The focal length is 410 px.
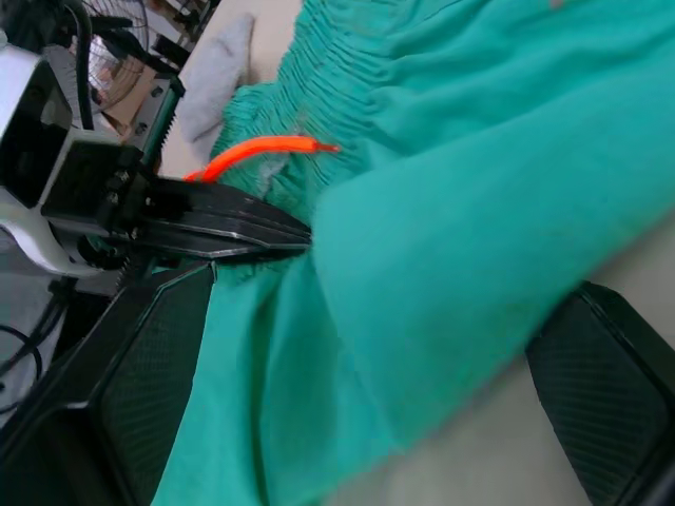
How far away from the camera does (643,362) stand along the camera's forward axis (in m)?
0.06

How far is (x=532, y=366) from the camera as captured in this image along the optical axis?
0.08 meters

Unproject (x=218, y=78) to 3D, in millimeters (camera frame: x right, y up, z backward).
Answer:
(-101, 146, -348)

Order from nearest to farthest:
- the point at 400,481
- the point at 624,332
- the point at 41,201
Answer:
the point at 624,332 → the point at 400,481 → the point at 41,201

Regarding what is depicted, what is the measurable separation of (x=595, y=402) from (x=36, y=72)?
0.17m

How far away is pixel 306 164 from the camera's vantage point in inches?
6.34

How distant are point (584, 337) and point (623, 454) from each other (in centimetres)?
1.9

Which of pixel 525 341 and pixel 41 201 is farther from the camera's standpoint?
pixel 41 201

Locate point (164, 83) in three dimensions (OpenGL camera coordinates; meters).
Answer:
(-0.078, 0.075, -0.183)

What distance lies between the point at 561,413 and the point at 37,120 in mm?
167

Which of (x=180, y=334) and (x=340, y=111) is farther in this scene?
(x=340, y=111)

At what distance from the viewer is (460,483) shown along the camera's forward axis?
0.09 m

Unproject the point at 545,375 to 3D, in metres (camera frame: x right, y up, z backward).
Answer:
(0.041, -0.025, -0.079)

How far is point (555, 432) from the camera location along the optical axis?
0.08 metres

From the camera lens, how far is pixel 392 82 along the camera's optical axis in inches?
5.18

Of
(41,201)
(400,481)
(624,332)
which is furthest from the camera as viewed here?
(41,201)

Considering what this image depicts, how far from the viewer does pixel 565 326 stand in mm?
76

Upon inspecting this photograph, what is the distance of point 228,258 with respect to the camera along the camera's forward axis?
15.4 cm

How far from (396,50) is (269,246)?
0.258 feet

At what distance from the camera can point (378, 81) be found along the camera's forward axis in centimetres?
13.7

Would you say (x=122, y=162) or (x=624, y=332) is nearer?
(x=624, y=332)

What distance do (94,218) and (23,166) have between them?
0.086ft
